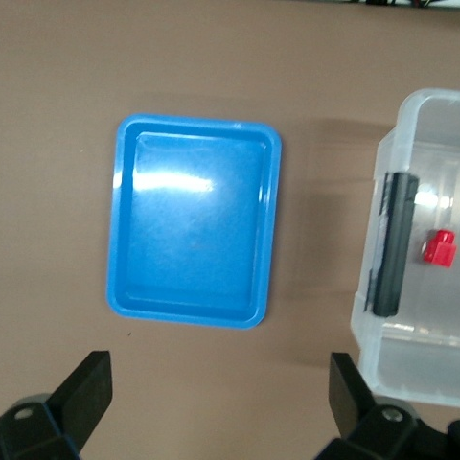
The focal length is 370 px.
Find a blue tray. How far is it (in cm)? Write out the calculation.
Location: (193, 218)
Edge pixels: (183, 321), (201, 118)
Span in pixels = √((201 - 183)² + (321 - 118)²) = 204 px
Real span ≈ 33.2 cm
Depth = focal length · real span / span in pixels = 370 · 33.2 / 204 = 60.2 cm
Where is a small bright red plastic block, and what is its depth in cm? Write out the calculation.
Location: (439, 253)
Edge pixels: (437, 263), (445, 230)
Span in pixels = √((445 - 437)² + (263 - 230)²) = 34 px
Real span ≈ 5.5 cm
Depth = focal length · real span / span in pixels = 370 · 5.5 / 34 = 59.9 cm
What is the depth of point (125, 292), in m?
0.637
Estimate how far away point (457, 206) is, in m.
0.610
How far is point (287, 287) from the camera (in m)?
0.632
